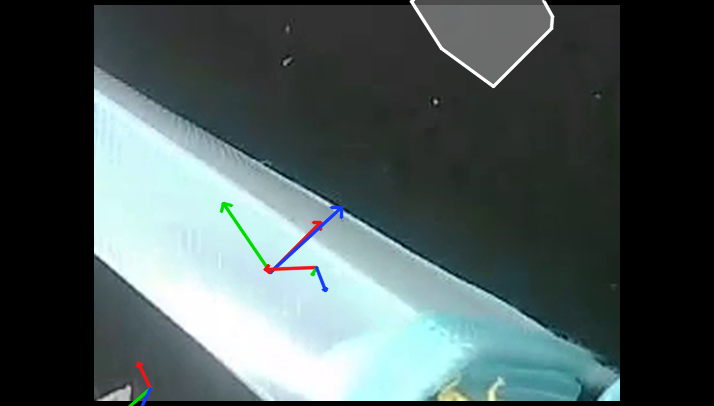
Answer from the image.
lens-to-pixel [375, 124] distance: 302 mm
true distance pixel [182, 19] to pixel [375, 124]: 111 mm
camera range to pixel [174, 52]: 358 mm
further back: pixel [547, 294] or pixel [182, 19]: Pixel [182, 19]
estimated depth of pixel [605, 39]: 286 mm
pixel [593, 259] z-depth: 254 mm
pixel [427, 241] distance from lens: 273 mm
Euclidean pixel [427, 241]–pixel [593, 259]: 47 mm
